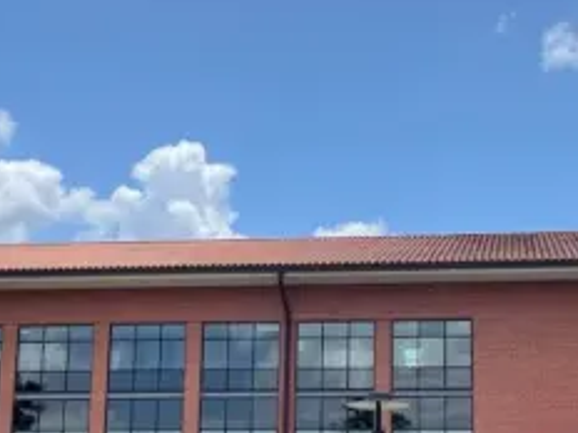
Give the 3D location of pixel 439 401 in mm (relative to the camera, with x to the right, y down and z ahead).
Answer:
(4532, 5574, 39741)

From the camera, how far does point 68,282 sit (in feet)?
139

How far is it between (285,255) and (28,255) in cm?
1008

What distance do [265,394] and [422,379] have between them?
4868 mm

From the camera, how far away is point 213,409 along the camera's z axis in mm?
41149

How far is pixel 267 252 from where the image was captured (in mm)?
45871

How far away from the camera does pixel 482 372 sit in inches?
1559

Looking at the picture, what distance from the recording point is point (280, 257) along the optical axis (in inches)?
1749

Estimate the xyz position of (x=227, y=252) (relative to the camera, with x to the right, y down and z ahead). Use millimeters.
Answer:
(-2158, 1298, 47658)

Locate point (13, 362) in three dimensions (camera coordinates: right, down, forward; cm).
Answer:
(-877, 466, 4280)

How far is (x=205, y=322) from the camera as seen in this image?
42027 millimetres

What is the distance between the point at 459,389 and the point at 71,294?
12.8 metres

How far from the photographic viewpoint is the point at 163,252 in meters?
47.9

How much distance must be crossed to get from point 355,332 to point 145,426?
7.18 m

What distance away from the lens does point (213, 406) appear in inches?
1622

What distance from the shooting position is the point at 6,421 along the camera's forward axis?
42.1 m

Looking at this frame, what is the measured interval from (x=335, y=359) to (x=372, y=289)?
2.45m

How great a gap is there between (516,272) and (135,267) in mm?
11564
